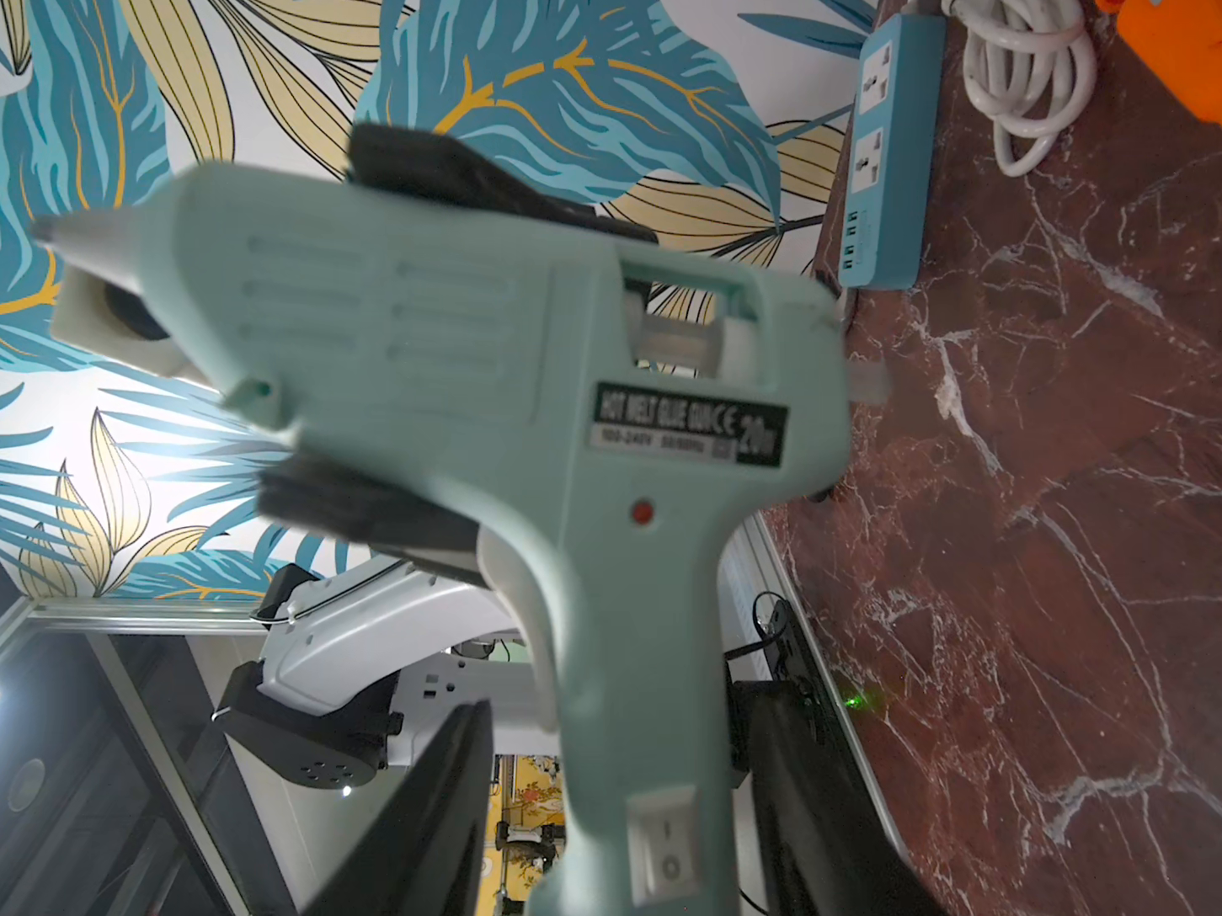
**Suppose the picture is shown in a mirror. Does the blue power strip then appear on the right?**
No.

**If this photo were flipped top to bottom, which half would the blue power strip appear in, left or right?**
Right.

